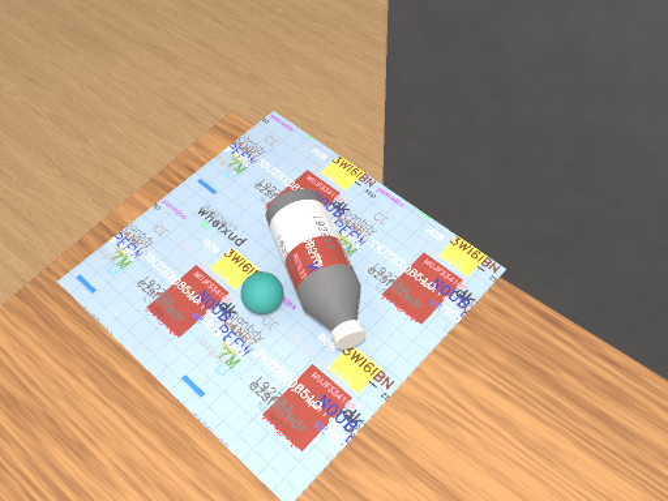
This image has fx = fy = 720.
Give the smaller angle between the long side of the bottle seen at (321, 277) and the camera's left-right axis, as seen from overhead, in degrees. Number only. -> 69
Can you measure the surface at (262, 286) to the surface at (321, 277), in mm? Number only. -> 61
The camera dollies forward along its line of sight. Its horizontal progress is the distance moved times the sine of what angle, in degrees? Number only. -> 33
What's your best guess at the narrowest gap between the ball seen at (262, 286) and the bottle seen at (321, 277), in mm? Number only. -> 10
